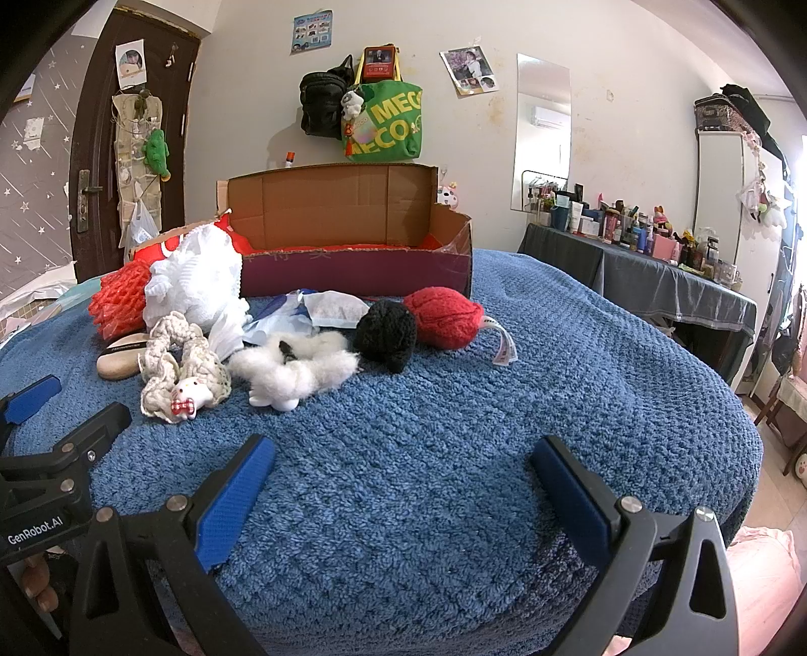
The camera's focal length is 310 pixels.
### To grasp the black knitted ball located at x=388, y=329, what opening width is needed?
0.030 m

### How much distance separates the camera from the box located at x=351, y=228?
0.461 m

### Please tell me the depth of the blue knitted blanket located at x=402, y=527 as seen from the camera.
0.079 m

